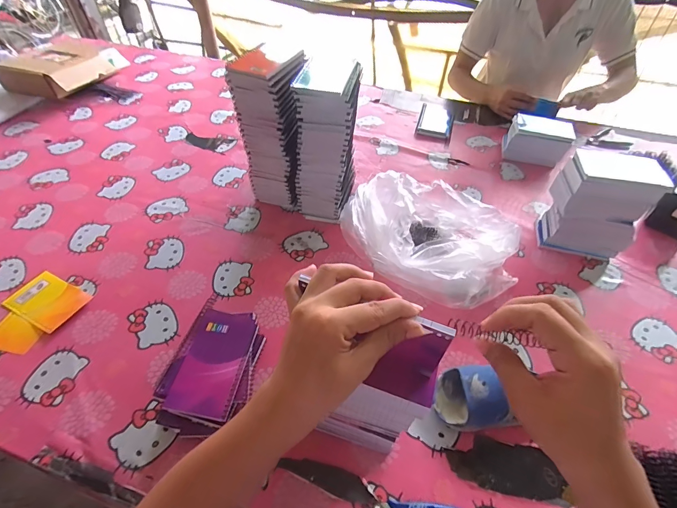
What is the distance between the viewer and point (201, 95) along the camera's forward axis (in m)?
1.111

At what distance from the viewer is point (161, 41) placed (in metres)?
1.950

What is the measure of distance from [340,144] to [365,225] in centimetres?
15.7

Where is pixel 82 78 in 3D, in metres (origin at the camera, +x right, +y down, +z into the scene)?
(-0.758, -0.519, 1.025)

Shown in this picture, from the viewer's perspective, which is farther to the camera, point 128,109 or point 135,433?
point 128,109

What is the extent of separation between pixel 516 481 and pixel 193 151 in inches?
37.56

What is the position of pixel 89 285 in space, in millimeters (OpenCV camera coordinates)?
(-448, 56, 622)

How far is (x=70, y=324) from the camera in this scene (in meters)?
0.574

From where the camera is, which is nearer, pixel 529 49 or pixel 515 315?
pixel 515 315

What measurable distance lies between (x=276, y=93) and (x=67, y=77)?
833 mm

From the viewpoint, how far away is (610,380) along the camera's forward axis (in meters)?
0.202

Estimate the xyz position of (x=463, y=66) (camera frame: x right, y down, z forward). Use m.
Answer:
(0.426, -0.637, 1.179)

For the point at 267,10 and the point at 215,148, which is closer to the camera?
the point at 215,148

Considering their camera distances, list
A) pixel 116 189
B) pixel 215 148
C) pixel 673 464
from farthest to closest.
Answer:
1. pixel 215 148
2. pixel 116 189
3. pixel 673 464

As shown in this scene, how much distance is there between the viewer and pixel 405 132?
0.997 m

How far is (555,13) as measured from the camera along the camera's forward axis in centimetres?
103.2

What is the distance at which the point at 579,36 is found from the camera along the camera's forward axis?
3.454 feet

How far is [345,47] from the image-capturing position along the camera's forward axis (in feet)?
5.473

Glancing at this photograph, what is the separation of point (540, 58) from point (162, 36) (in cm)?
192.3

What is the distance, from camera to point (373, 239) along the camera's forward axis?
638 millimetres

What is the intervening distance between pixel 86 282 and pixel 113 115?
0.624 metres

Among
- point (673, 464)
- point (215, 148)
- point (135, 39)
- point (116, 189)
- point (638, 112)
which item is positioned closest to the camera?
point (673, 464)

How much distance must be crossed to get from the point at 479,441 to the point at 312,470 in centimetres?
22.8
